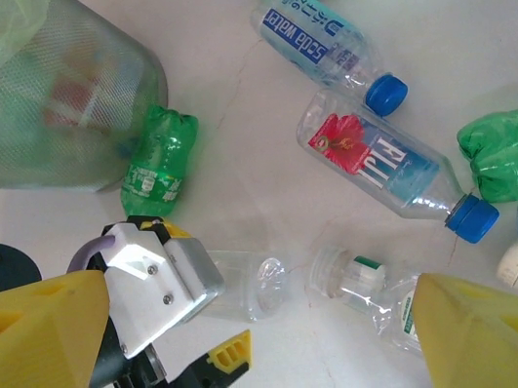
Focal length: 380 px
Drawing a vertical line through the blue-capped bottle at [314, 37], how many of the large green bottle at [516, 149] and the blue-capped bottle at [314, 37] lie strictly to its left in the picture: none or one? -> None
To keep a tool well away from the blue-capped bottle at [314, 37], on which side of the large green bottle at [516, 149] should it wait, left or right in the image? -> Right
